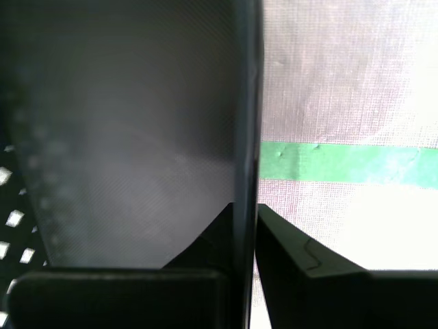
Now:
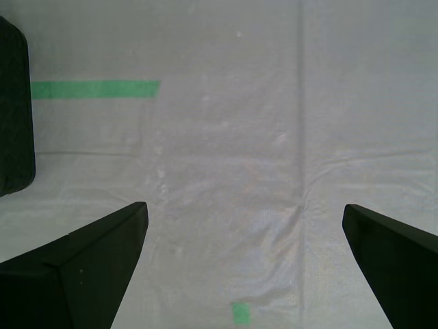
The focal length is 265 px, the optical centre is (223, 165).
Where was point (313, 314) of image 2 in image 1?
out of view
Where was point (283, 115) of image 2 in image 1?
out of view
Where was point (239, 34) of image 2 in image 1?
out of view
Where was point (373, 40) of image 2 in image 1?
out of view
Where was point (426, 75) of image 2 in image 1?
out of view
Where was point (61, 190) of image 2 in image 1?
out of view
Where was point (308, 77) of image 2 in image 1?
out of view
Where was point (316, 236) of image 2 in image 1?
out of view
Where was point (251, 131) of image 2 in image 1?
out of view
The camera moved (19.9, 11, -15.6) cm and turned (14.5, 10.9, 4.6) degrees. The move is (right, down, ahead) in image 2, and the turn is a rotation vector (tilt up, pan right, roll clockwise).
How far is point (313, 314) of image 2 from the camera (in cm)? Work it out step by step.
Same point in image 1: out of view, so can't triangulate
Depth by eye ≈ 32.1 cm
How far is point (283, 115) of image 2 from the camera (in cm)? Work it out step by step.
Same point in image 1: out of view, so can't triangulate
Depth by eye ≈ 30.5 cm
